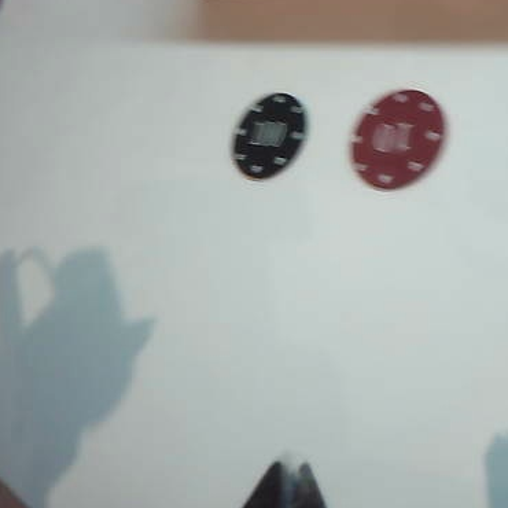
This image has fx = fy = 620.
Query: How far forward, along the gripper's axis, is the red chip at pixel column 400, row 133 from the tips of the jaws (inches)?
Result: 5.9
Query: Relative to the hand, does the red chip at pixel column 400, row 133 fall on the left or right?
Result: right
